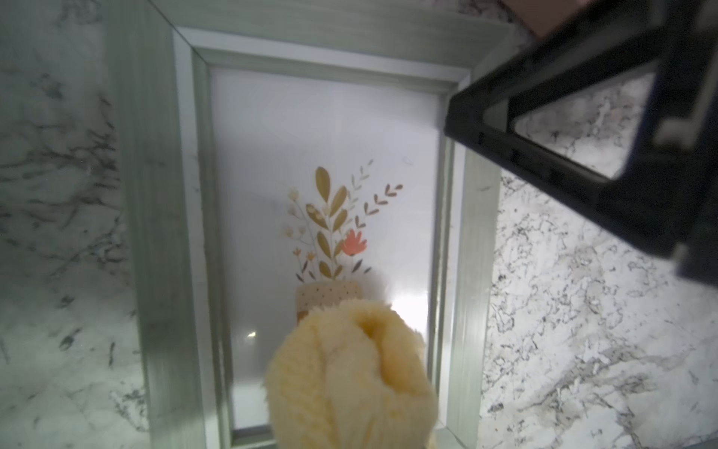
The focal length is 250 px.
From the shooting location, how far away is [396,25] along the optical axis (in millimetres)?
104

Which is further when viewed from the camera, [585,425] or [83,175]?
[585,425]

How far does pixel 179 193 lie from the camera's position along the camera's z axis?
0.10m

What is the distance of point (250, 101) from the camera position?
103mm

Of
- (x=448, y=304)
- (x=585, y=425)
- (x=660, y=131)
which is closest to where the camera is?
(x=660, y=131)

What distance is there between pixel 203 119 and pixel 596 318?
0.813ft

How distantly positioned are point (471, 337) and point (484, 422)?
2.57 inches

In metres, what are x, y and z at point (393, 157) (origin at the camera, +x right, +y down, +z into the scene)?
(0.014, -0.031, 0.119)

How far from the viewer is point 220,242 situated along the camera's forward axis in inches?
4.25

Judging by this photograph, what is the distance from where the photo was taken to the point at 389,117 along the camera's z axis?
0.12 meters

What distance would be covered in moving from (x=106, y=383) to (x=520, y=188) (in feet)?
0.72

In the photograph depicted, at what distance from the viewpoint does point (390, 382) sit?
0.222 feet

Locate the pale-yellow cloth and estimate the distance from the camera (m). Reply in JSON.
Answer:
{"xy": [350, 372], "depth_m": 0.062}

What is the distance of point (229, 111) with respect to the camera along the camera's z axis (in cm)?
10.2

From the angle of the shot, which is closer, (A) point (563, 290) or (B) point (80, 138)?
(B) point (80, 138)

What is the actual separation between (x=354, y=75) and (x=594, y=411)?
26.2 cm

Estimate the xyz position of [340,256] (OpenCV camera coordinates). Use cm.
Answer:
(-1.1, 1.3, 12.0)

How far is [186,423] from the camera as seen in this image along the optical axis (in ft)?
0.36
